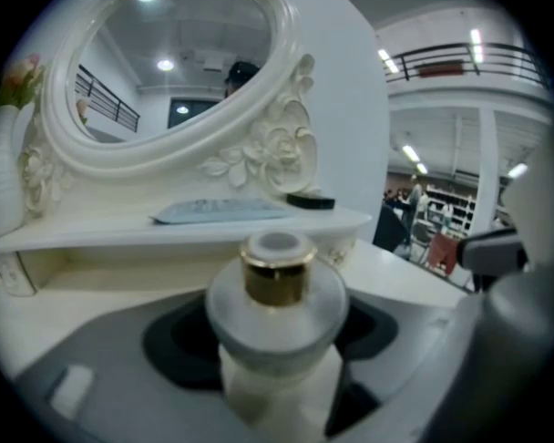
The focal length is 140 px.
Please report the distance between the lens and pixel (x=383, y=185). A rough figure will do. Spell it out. five hundred seventy-five millimetres
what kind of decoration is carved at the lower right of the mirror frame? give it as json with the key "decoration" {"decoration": "raised flowers and leaves"}
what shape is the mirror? the mirror is oval.
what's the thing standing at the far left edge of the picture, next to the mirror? it's a white vase with flowers in it.
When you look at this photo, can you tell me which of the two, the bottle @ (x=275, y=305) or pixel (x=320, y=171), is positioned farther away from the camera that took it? pixel (x=320, y=171)
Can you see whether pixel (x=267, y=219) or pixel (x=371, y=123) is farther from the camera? pixel (x=371, y=123)
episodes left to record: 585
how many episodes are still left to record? 585 episodes
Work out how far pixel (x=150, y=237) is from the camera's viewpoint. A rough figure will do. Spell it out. eighty-seven millimetres
